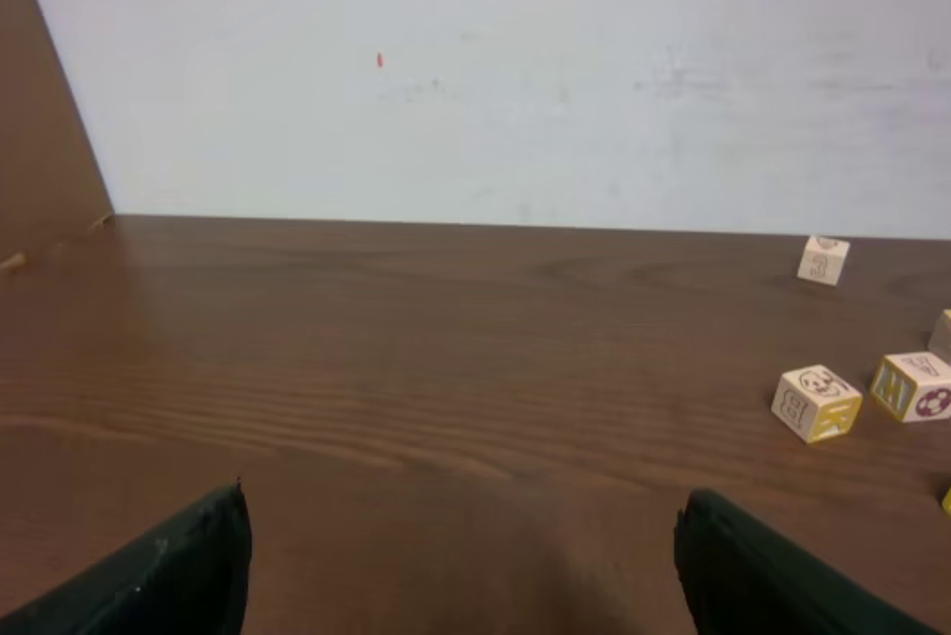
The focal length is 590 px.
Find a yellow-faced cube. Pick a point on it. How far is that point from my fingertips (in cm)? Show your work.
Where the fingertips would meet: at (458, 519), depth ≈ 9.5 cm
Yellow-faced cube: at (917, 384), depth ≈ 32.7 cm
Forward = object depth − fingertip depth = 32.7 − 9.5 = 23.2 cm
Right of the fingertips ≈ 25.7 cm
Down from the fingertips ≈ 0.7 cm
Total distance = √(forward² + right² + down²) = √(23.2² + 25.7² + 0.7²) = 34.6 cm
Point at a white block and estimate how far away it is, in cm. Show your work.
Location: (826, 250)
Opposite edges: (817, 281), (830, 237)
Apparent span = √((830 − 817)² + (281 − 237)²) = 46 px
Real span ≈ 3.6 cm
Depth = focal length × real span ÷ apparent span = 590 × 3.6 ÷ 46 = 46.2 cm
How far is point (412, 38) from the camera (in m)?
0.536
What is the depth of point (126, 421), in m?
0.372
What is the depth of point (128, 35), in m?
0.582
